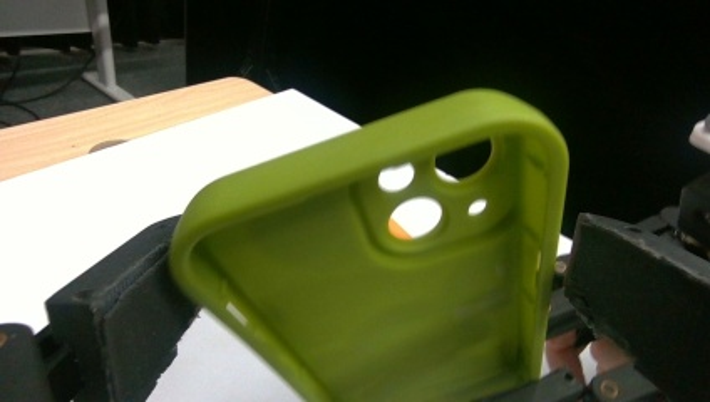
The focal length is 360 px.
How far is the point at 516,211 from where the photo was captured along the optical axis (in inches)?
3.69

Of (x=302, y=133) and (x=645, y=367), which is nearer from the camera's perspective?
(x=645, y=367)

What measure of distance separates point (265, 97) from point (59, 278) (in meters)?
0.320

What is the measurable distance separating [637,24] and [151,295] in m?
0.838

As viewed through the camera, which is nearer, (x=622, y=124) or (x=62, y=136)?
(x=62, y=136)

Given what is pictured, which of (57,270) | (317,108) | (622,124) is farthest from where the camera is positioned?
(622,124)

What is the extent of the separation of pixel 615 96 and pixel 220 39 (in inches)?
53.56

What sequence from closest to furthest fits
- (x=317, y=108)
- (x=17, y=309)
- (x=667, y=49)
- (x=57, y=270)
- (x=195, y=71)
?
(x=17, y=309) → (x=57, y=270) → (x=317, y=108) → (x=667, y=49) → (x=195, y=71)

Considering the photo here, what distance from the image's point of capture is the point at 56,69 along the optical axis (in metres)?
1.606

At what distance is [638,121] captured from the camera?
2.197ft

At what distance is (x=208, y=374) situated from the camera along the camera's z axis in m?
0.207

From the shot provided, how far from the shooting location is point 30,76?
151.4 cm

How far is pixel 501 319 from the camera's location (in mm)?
117

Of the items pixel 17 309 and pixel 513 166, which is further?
pixel 17 309

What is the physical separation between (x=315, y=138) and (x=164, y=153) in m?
0.165

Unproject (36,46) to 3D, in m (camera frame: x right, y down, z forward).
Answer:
(-1.462, -0.711, 1.656)

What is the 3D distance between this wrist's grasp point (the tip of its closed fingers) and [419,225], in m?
0.255

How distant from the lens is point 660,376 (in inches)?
2.69

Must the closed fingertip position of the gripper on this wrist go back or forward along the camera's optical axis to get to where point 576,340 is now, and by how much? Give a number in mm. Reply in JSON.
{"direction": "forward", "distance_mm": 42}

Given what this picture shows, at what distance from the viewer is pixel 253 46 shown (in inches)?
58.18

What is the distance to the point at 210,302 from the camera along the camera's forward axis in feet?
0.240

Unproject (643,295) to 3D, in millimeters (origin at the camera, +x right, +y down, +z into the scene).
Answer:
(56, 18, 70)

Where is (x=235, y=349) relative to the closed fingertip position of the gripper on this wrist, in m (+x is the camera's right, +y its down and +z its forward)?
(-0.083, 0.084, 0.109)

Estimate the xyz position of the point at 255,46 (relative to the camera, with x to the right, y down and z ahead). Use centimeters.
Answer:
(-40.5, -63.1, 147.3)

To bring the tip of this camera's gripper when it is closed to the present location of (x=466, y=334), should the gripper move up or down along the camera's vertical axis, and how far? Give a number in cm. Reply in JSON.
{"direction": "down", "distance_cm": 3.6}

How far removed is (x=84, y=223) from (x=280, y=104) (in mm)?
274

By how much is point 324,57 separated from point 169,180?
3.334 feet
